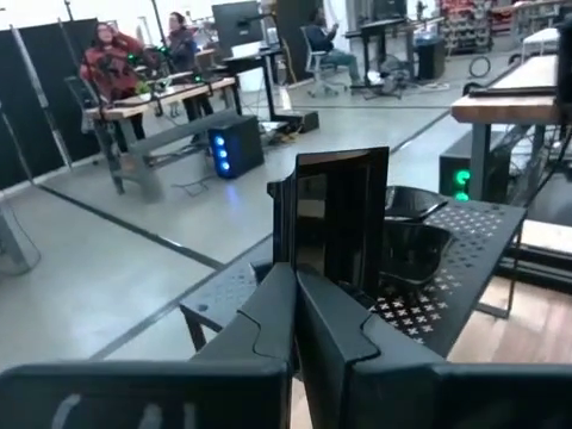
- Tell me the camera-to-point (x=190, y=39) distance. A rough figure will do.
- ~12 feet
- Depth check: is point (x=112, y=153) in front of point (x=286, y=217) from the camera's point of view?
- nope
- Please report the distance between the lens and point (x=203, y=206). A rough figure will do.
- ~10 feet
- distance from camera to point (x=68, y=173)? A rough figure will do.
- ~15 feet
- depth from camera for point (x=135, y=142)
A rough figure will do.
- ~10 feet
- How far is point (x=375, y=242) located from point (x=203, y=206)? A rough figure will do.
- ~10 feet
